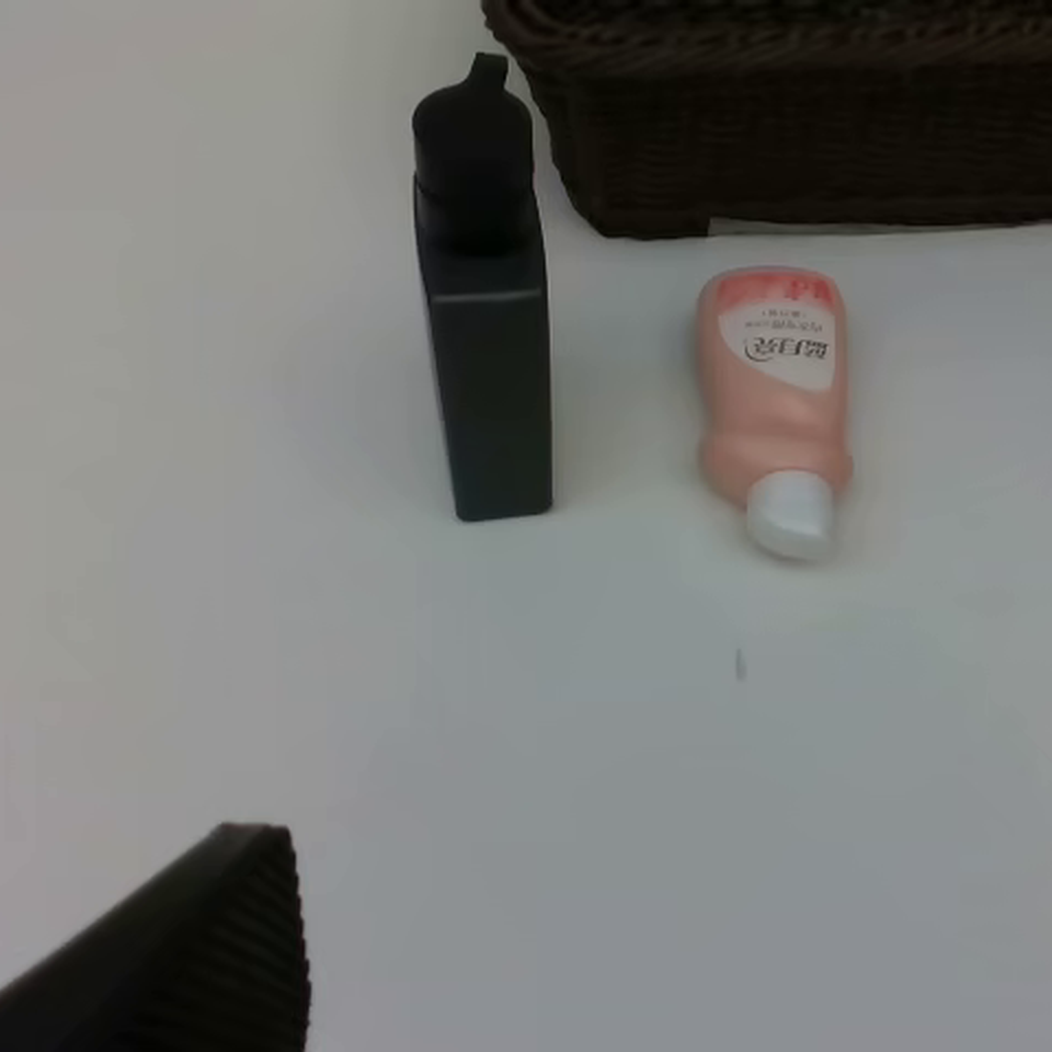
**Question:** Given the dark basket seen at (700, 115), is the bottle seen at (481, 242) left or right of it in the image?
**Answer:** Left

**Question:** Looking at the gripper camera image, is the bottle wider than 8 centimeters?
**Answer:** No

